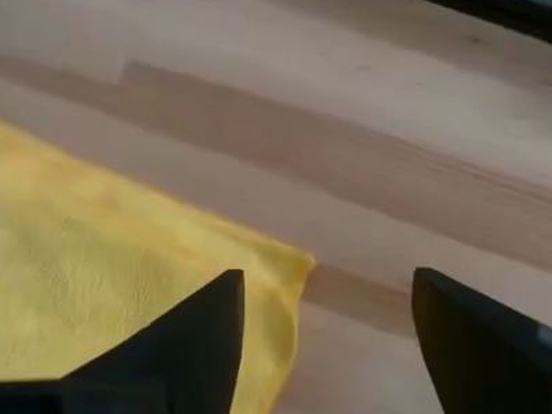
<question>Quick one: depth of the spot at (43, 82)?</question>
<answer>19.9 centimetres</answer>
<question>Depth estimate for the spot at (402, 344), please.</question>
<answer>17.7 centimetres</answer>
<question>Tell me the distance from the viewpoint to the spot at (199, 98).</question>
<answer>19.6 centimetres</answer>
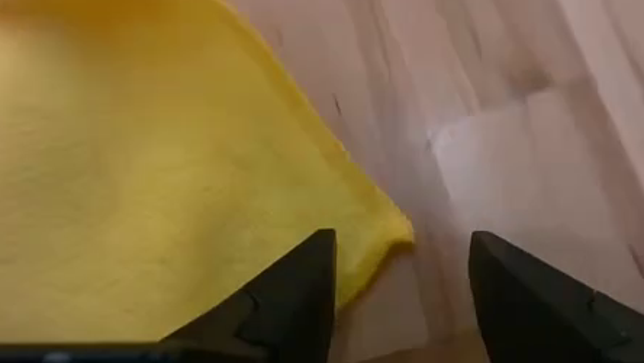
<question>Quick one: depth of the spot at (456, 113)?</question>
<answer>10.9 centimetres</answer>
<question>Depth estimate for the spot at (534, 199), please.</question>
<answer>10.1 centimetres</answer>
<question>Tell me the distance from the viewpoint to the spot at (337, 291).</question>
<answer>10.7 centimetres</answer>
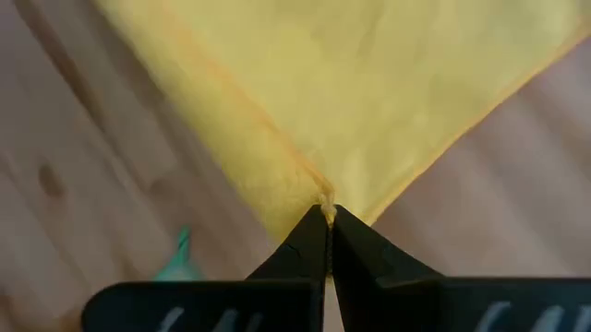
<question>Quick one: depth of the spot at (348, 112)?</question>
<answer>20.0 centimetres</answer>
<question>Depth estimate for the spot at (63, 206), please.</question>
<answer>25.9 centimetres</answer>
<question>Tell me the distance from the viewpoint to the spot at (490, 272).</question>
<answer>20.9 centimetres</answer>
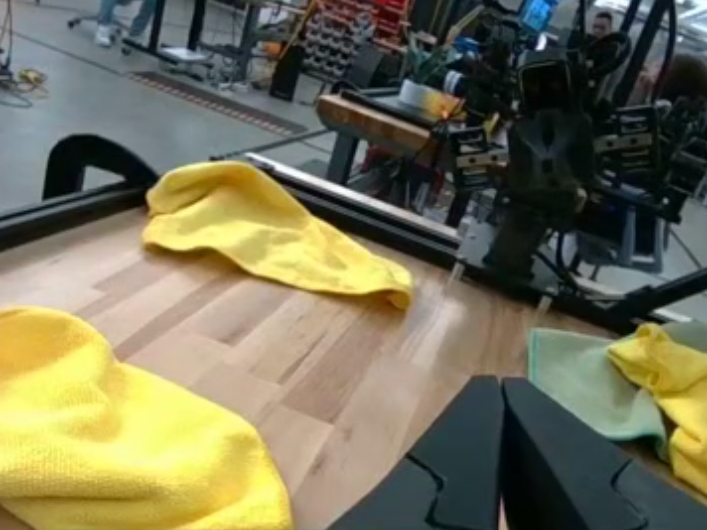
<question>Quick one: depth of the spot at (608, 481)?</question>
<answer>6.4 centimetres</answer>
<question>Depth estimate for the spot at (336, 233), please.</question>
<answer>68.0 centimetres</answer>
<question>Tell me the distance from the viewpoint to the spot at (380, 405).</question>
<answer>42.6 centimetres</answer>
